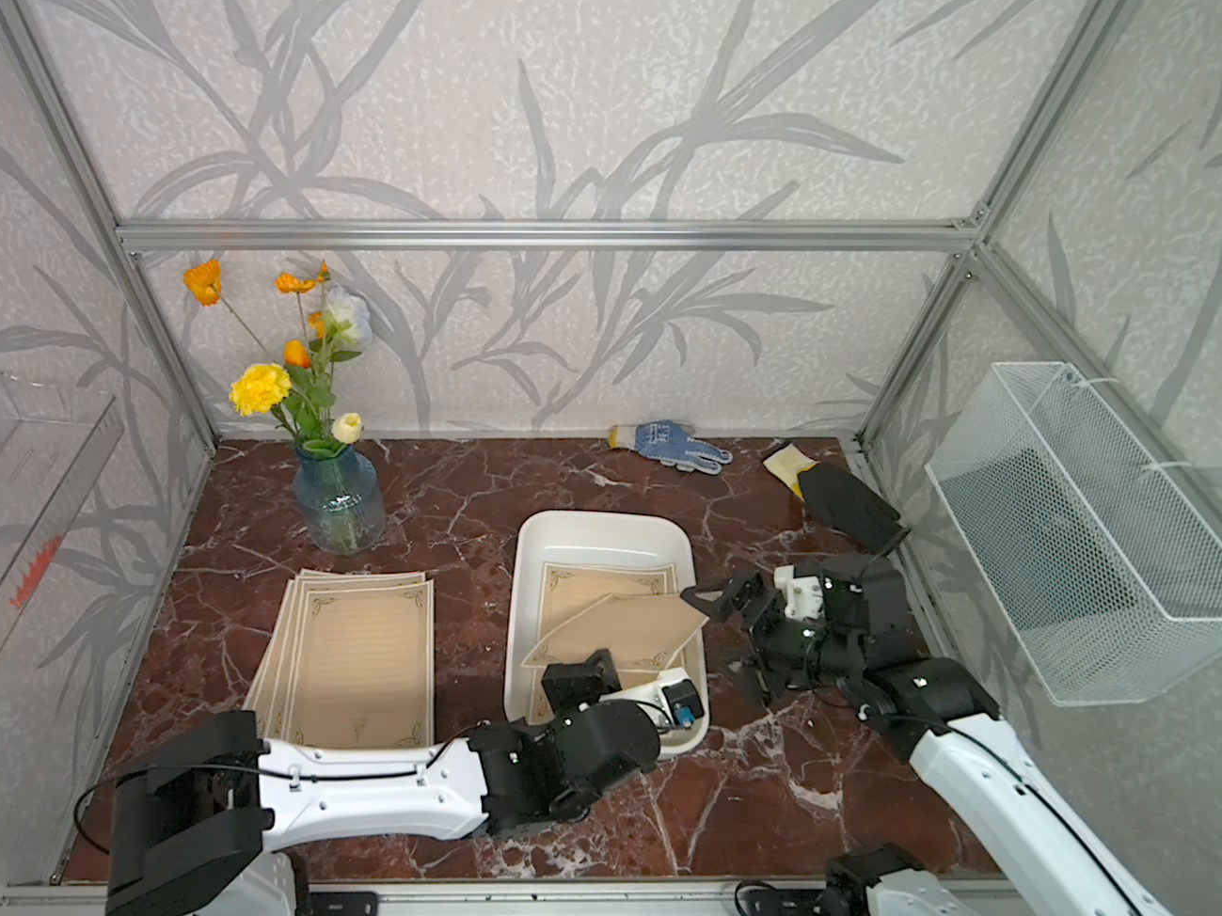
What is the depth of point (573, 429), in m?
1.27
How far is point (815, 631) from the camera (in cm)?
66.3
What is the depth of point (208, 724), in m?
0.46
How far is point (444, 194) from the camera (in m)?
0.94
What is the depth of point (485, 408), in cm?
123.5
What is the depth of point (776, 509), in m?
1.14
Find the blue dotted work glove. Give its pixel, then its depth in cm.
(658, 440), 120.3 cm
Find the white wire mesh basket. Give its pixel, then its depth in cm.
(1149, 608), 59.8 cm
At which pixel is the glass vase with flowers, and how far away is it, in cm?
(341, 503), 99.7 cm
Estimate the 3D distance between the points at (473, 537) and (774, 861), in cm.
59.1
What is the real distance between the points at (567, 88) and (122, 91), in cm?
53.7
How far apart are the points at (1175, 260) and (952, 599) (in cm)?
54.1
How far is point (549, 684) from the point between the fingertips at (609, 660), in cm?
11.3
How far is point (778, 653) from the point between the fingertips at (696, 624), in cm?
11.6
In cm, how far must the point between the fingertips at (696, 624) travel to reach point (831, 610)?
18.0
